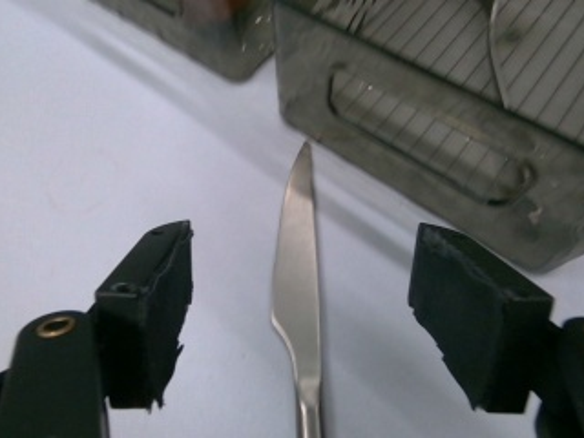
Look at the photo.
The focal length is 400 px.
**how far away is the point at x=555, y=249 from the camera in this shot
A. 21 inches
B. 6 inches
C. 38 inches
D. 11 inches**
B

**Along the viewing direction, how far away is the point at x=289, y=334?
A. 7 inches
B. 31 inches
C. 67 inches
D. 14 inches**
A

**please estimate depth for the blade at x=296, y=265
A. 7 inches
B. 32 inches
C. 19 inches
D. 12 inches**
A

